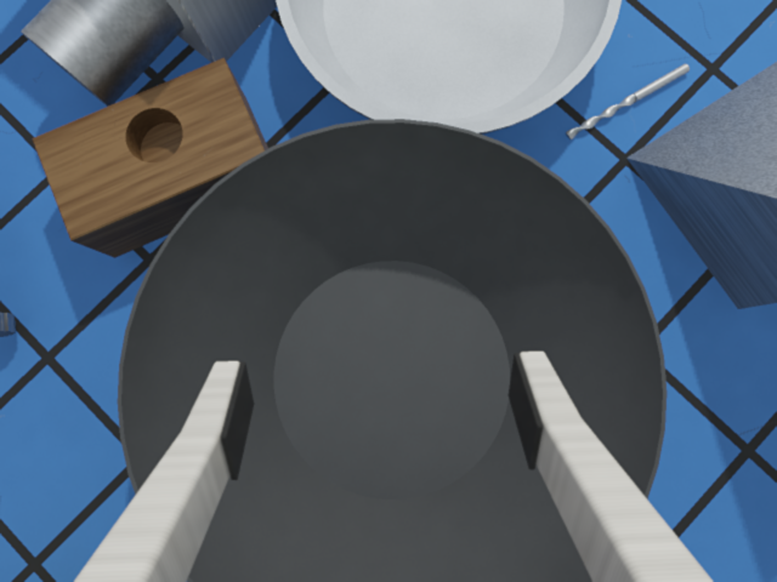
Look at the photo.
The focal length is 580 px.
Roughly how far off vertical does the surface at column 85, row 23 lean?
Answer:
around 69 deg
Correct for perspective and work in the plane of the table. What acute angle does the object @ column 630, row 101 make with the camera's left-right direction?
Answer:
around 30 deg
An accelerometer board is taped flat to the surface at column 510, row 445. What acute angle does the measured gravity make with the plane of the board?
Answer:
around 45 deg
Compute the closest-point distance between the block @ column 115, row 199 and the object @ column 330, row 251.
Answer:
around 1.2 centimetres
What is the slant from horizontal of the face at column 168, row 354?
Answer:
around 55 deg
